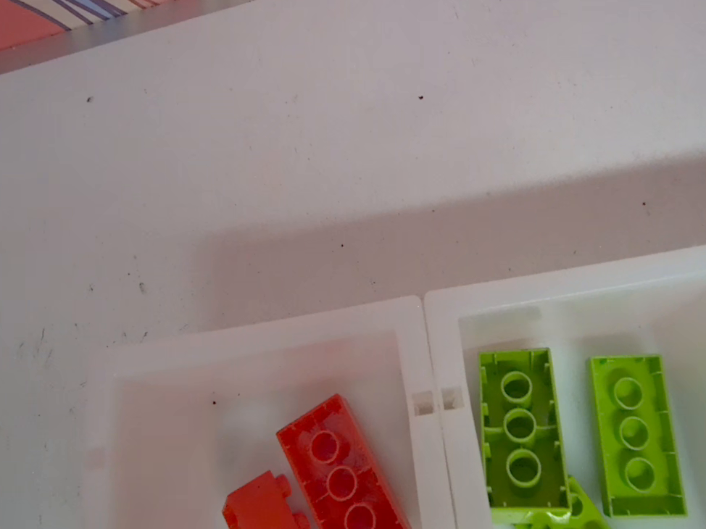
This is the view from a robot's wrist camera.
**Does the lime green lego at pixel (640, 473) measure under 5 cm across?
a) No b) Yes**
b

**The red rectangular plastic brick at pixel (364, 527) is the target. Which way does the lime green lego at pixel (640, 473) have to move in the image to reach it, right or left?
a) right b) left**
b

